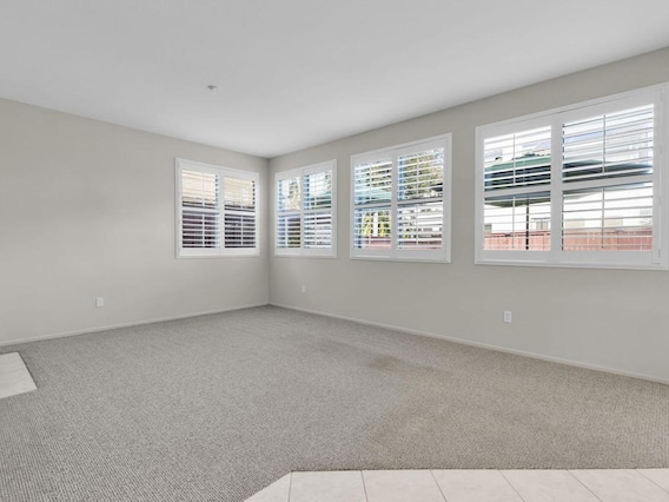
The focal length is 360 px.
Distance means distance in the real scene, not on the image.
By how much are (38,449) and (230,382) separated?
4.22 feet

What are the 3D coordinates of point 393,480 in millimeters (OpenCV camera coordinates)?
(287, 1117, 1744)

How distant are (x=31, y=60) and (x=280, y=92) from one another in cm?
223

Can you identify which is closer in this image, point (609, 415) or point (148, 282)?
point (609, 415)

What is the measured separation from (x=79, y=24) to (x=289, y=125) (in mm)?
2592

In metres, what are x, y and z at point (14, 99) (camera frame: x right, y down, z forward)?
(-3.60, -1.70, 3.88)

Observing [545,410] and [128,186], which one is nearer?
[545,410]

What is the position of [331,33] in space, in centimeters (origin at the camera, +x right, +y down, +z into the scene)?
(-3, -169, 276)

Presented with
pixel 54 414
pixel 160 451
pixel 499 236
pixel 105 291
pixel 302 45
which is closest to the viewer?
pixel 160 451

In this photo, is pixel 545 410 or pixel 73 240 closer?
pixel 545 410

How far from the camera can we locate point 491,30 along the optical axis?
2.75 meters

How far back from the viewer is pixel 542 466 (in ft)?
6.21

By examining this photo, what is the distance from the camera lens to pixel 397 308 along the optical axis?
4.79m

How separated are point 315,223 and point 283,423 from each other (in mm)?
3945

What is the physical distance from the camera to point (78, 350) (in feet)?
12.3

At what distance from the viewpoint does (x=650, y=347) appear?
311 cm

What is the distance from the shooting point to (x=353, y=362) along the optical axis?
3.51m

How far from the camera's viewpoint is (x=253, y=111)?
4.29 meters

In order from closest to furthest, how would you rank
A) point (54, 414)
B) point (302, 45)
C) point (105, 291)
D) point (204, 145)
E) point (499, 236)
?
1. point (54, 414)
2. point (302, 45)
3. point (499, 236)
4. point (105, 291)
5. point (204, 145)

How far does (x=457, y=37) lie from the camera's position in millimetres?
2830

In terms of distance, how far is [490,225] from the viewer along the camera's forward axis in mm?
3986

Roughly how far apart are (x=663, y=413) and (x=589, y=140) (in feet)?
7.53

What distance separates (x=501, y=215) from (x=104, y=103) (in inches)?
182
